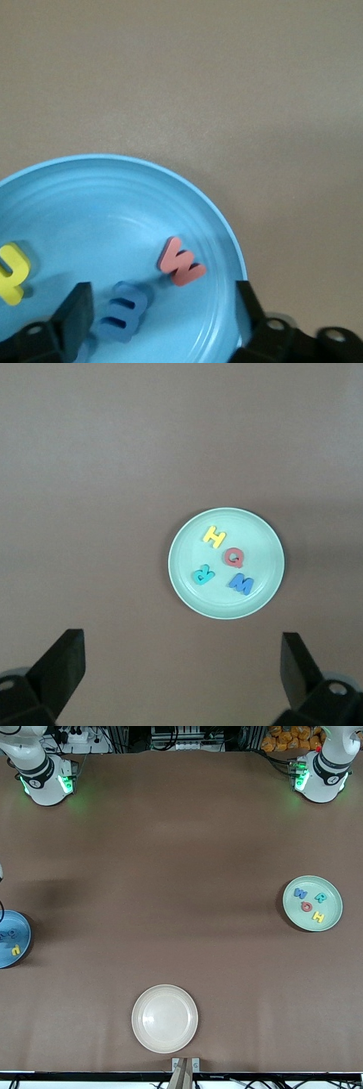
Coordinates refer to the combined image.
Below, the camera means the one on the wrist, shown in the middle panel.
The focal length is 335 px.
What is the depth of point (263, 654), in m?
0.63
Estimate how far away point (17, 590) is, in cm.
60.8
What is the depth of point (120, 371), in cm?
54.9
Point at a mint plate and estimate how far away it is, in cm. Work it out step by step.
Pixel: (261, 540)
Opposite edges: (168, 563), (284, 563)
Apparent size = 284 − 168 = 116 px
True size ≈ 19.9 cm
Depth = focal length × true size ÷ apparent size = 335 × 19.9 ÷ 116 = 57.5 cm
